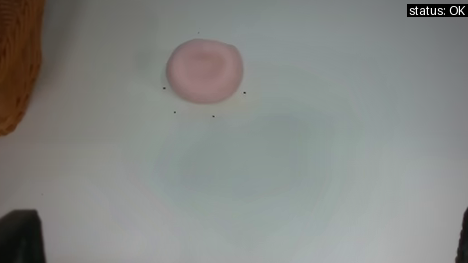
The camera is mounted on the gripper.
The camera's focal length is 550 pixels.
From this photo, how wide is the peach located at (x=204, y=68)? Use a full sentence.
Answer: A gripper closing on the peach located at (x=204, y=68) needs an opening of about 7.0 cm.
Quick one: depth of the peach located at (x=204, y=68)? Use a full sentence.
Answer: The peach located at (x=204, y=68) has a depth from the camera of 49.3 cm.
